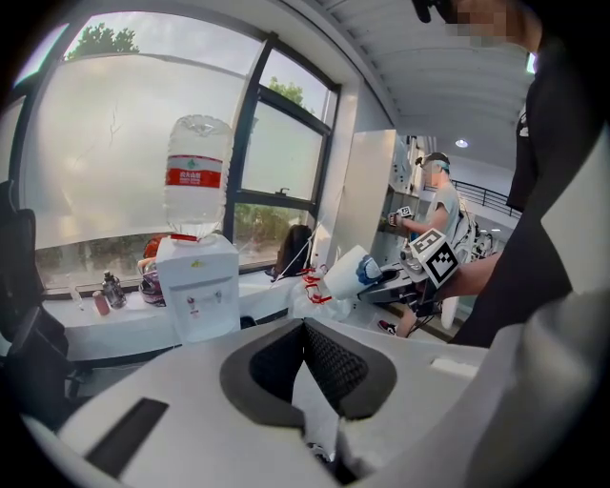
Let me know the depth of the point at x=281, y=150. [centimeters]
~111.8 cm
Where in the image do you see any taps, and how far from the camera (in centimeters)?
x=191, y=300, 47.0 cm
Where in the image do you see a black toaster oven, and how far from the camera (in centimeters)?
Not found
